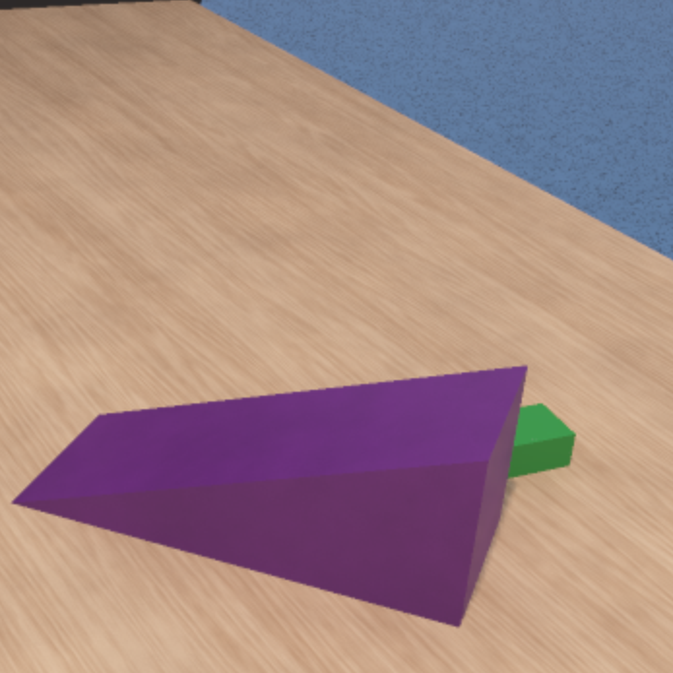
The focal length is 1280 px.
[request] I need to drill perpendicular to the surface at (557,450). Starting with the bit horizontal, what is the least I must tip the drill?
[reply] 0 deg
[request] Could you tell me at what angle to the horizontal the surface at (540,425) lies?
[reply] 0 deg
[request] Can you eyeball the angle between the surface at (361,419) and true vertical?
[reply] 68 deg
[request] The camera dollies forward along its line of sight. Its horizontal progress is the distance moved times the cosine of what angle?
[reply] 28 deg
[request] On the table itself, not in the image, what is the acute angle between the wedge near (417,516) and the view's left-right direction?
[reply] 18 deg
